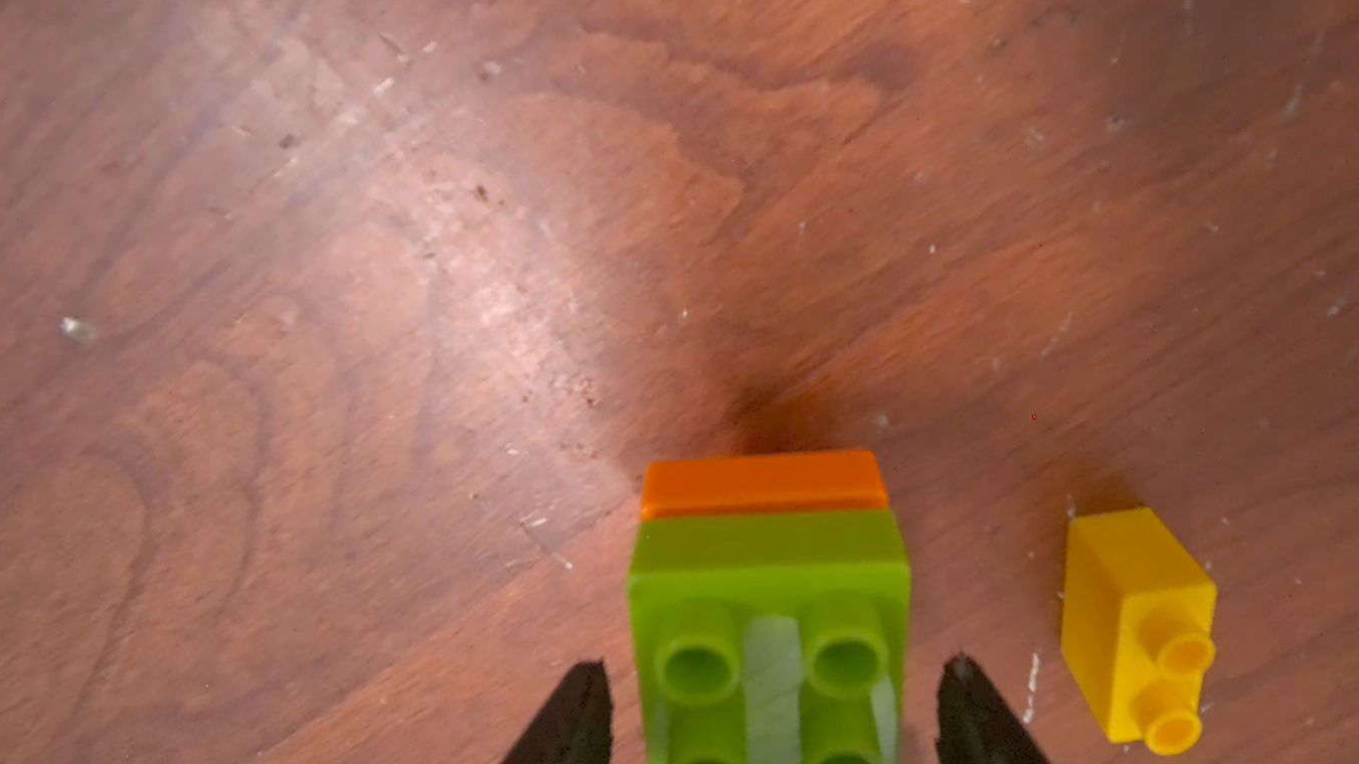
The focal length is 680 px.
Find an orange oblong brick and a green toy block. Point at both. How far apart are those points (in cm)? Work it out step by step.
Orange oblong brick: at (808, 482), depth ~ 8.9 cm
Green toy block: at (768, 599), depth ~ 7.7 cm
Offset in the image plane ~ 1.1 cm
Depth offset = 8.9 - 7.7 = 1.2 cm
Straight-line distance = sqrt(offset in the image plane**2 + depth offset**2) = sqrt(1.1**2 + 1.2**2) = 1.6 cm
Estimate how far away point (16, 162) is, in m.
0.09
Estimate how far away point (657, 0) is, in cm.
9.1
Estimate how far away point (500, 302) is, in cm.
10.4
